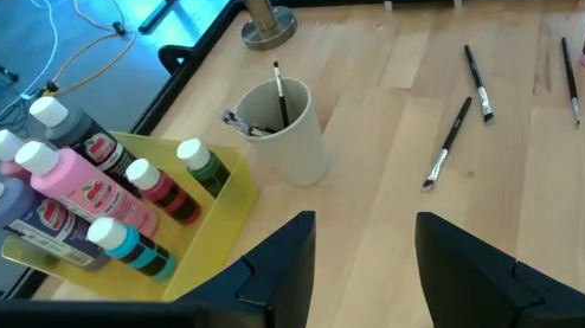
Operator: Please estimate the fingertips' distance from the cup at (290, 149).
Robot: 27.9cm
Operator: Does the yellow tray at (200, 242) lie on the left-hand or right-hand side of the gripper?
Robot: Left
Operator: Is the pink bottle at (66, 179) within a radius of 50cm around the gripper fingertips? Answer yes or no.
Robot: Yes
Operator: how far in front of the tool tip is the yellow tray at (200, 242), along the approach
Robot: 22.4cm
Operator: Report the yellow tray at (200, 242)'s offset above or below the gripper's aim line in the gripper frame.
Robot: 14.4cm down
